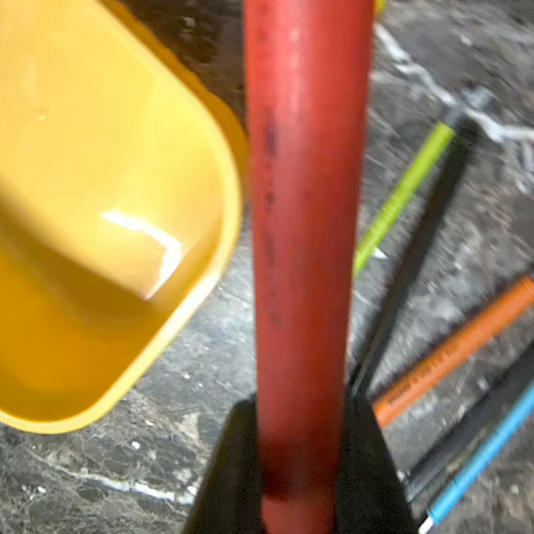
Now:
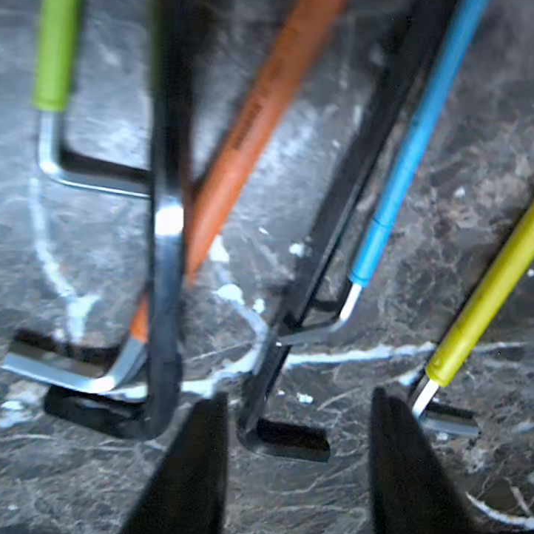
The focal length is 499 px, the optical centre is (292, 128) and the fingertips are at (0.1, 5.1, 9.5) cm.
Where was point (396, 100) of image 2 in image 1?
[488, 414]
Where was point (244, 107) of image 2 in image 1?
[400, 381]
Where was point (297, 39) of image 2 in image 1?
[441, 362]
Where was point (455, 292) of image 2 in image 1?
out of view
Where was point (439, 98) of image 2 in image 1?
[514, 423]
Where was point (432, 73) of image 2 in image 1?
[513, 407]
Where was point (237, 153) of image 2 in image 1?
[390, 403]
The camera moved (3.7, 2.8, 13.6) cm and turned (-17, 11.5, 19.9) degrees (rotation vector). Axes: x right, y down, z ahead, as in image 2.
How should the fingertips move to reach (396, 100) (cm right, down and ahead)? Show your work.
Same point in image 1: (488, 414)
Lens distortion: small, but non-square pixels can throw off triangulation
Estimated depth ≈ 13.8 cm
Right of the camera = (x - centre x) × depth / focal length = (396 - 292) × 13.8 / 499 = 2.9 cm
Down from the camera = (y - centre y) × depth / focal length = (100 - 128) × 13.8 / 499 = -0.8 cm
Offset = (right, down, depth) - fingertips = (2.9, -0.8, 13.8) - (0.1, 5.1, 9.5) = (2.8, -5.9, 4.3) cm
Between the fingers? no
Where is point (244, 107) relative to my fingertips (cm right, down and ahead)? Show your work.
Same point in image 1: (400, 381)
Lens distortion: small, but non-square pixels can throw off triangulation
Estimated depth ≈ 13.1 cm
Right of the camera = (x - centre x) × depth / focal length = (244 - 292) × 13.1 / 499 = -1.3 cm
Down from the camera = (y - centre y) × depth / focal length = (107 - 128) × 13.1 / 499 = -0.6 cm
Offset = (right, down, depth) - fingertips = (-1.3, -0.6, 13.1) - (0.1, 5.1, 9.5) = (-1.4, -5.7, 3.6) cm
Between the fingers? no
